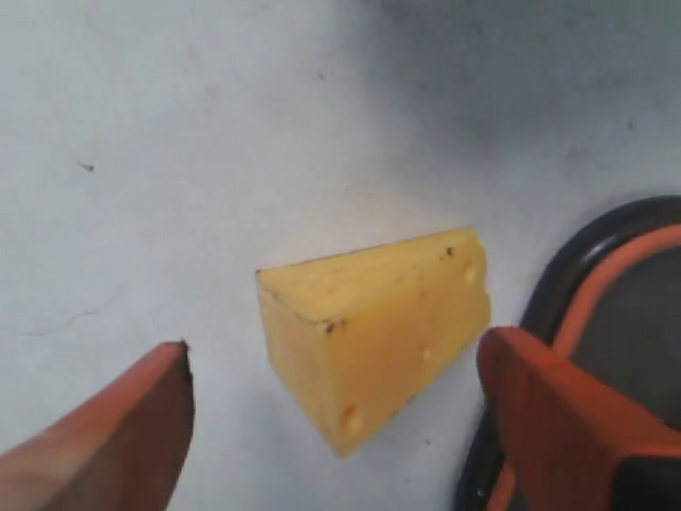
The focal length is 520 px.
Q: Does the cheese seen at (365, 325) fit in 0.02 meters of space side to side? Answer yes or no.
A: no
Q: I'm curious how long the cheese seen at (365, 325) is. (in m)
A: about 0.067 meters
